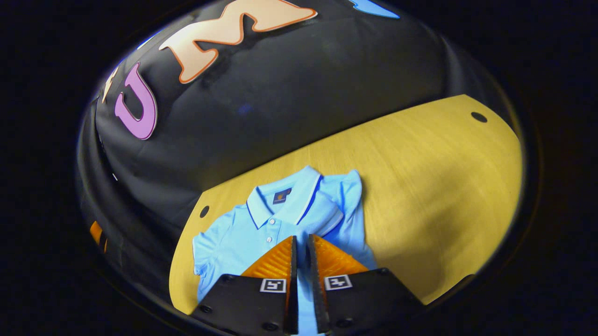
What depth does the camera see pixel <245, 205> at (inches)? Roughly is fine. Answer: 12 inches
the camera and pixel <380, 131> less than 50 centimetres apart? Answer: yes
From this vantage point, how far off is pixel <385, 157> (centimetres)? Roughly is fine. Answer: 23 centimetres
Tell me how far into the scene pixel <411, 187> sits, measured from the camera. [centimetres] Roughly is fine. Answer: 16 centimetres
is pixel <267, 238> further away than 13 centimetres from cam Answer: yes
